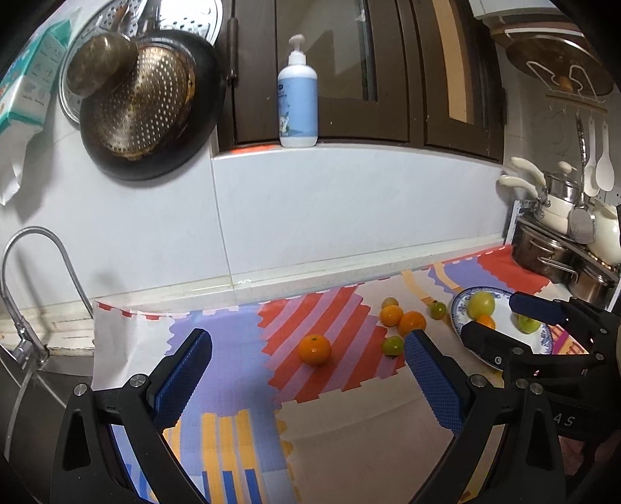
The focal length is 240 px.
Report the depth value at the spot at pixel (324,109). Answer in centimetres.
34.9 centimeters
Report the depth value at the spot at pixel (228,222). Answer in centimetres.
33.3 centimeters
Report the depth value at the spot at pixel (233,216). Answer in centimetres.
33.0 centimeters
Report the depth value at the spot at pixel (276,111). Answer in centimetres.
33.1 centimeters
